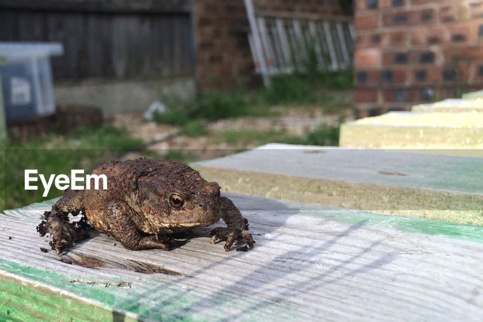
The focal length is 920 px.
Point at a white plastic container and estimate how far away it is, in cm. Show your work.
Position in the image: (23, 76)
Edge pixels: (4, 42), (46, 115)
Size in pixels = √((46 - 4)² + (115 - 42)²) = 84 px
Actual size ≈ 40.5 cm
Distance = focal length × actual size / size in pixels = 920 × 40.5 / 84 = 443.6 cm
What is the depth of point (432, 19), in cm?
330.2
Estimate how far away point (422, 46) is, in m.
3.34
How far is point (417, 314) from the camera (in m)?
1.14
